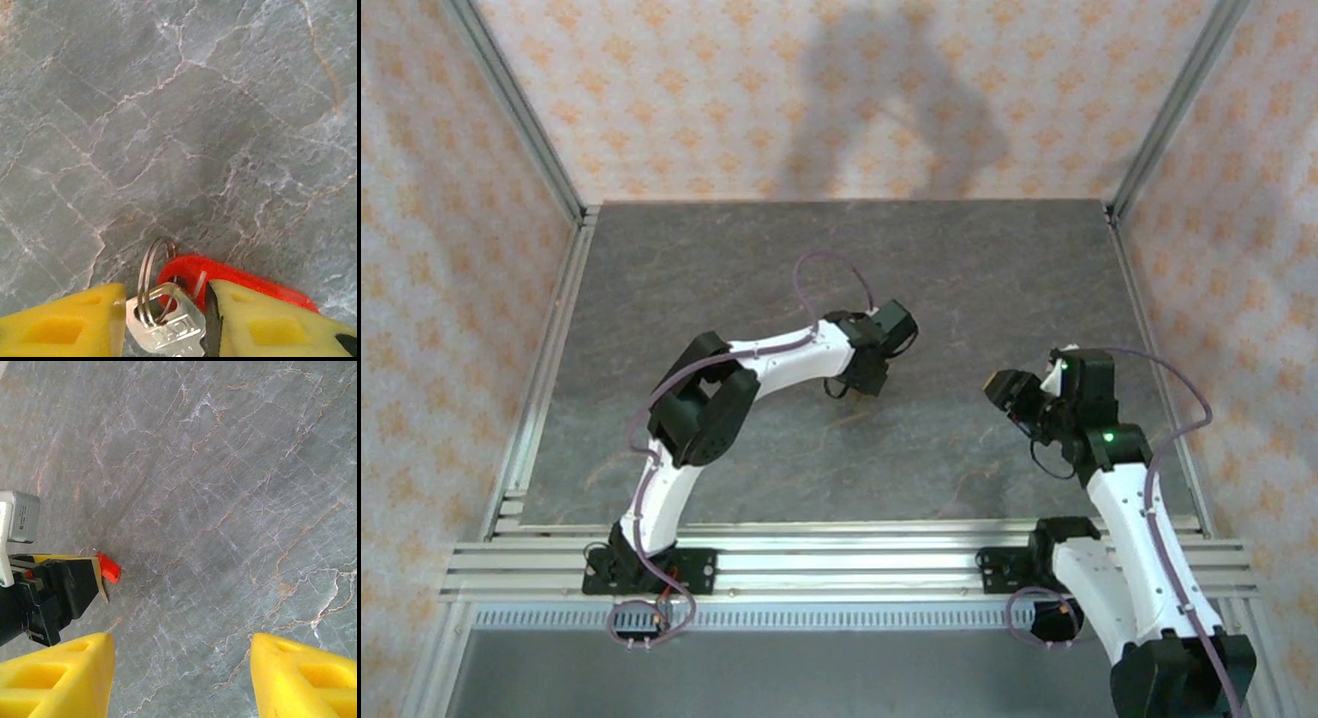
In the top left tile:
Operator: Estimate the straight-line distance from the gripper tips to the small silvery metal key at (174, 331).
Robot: 12 millimeters.
